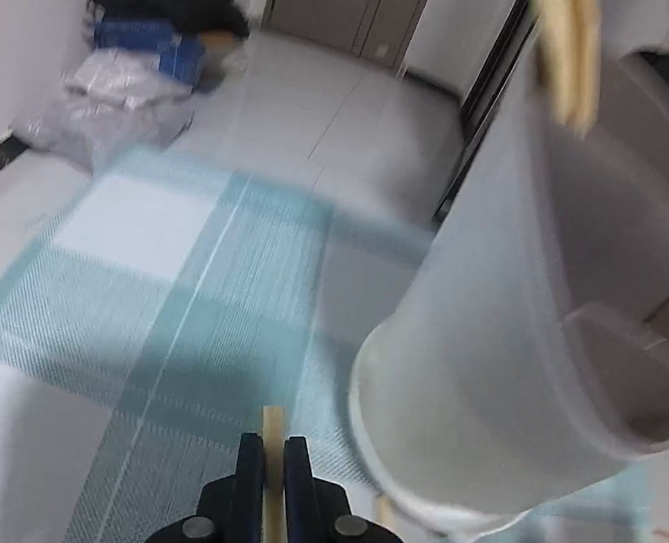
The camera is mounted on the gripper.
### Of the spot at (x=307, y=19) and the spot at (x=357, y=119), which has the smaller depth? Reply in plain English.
Of the spot at (x=357, y=119) and the spot at (x=307, y=19), the one nearer the lens is the spot at (x=357, y=119).

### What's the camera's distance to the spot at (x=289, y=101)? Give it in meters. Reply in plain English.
In this image, the depth of the spot at (x=289, y=101) is roughly 1.44m.

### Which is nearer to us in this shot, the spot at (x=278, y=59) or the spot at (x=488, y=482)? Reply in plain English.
Of the spot at (x=278, y=59) and the spot at (x=488, y=482), nearest the camera position is the spot at (x=488, y=482).

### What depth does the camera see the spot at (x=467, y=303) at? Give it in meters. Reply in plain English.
The camera sees the spot at (x=467, y=303) at a depth of 0.11m.

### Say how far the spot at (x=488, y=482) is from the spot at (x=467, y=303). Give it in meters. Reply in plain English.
A string stretched from the spot at (x=488, y=482) to the spot at (x=467, y=303) would measure 0.07m.

